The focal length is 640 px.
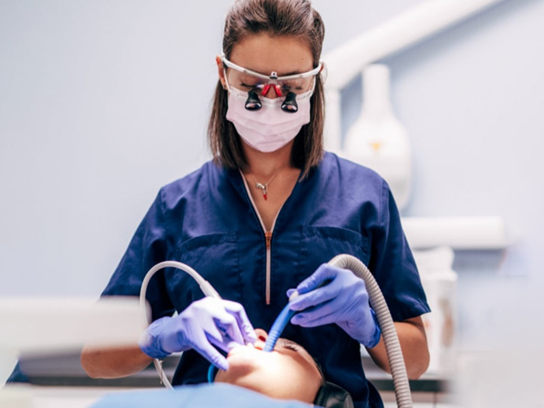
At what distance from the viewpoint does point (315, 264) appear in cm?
134

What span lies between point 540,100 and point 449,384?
41.2 inches

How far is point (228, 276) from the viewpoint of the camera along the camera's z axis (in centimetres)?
135

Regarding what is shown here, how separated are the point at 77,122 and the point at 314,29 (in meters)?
1.25

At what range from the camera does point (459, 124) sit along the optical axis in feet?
7.11

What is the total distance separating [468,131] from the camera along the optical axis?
2158mm

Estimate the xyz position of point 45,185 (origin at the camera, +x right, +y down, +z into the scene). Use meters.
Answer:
(-0.81, -0.06, 2.31)

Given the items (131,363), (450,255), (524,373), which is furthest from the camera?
(450,255)

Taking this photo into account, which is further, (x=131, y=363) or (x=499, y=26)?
(x=499, y=26)

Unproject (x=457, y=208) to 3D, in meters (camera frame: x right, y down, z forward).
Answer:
(0.63, 0.02, 2.17)

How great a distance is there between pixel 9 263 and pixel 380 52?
1.50 meters

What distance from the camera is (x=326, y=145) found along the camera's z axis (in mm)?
2115

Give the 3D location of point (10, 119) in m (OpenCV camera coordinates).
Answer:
(-0.96, -0.31, 2.36)

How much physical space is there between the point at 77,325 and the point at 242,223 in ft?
2.24

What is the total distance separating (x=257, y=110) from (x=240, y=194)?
19 cm

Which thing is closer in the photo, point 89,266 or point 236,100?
point 236,100

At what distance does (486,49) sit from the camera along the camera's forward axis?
2.17 m

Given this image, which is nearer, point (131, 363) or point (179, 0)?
point (131, 363)

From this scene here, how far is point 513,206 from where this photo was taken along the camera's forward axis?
2115mm

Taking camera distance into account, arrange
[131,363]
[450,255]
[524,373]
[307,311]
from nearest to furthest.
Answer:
[524,373]
[307,311]
[131,363]
[450,255]

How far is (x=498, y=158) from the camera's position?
2.13 meters

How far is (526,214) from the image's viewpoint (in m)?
2.10

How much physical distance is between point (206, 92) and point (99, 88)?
1.30 feet
